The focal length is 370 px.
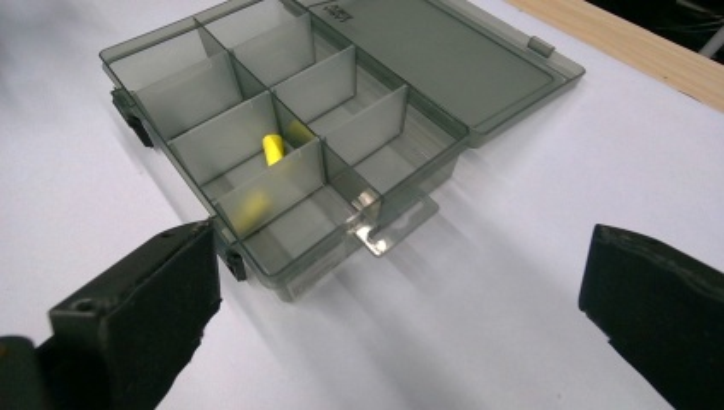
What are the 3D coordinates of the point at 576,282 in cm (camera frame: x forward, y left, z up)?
(19.8, -11.5, -4.2)

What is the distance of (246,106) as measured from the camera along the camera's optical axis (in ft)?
0.687

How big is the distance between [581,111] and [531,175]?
0.241 ft

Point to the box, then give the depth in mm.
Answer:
(292, 128), 217 mm

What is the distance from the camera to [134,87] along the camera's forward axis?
252 mm

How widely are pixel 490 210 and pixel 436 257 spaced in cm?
4.6

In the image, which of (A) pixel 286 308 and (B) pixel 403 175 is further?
(B) pixel 403 175

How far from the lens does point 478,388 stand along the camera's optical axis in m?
0.172

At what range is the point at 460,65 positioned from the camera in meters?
0.284

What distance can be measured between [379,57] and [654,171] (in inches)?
8.04

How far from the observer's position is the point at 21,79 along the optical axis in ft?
0.920

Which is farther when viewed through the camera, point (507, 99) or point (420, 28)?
point (420, 28)

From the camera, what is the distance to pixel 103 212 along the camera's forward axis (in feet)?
0.722

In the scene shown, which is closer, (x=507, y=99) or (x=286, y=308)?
(x=286, y=308)

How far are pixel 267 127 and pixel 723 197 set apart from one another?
0.283 meters

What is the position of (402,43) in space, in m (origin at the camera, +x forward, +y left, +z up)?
(0.297, -0.033, 0.129)

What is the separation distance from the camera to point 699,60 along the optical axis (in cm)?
31.3

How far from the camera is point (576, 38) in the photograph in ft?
1.030
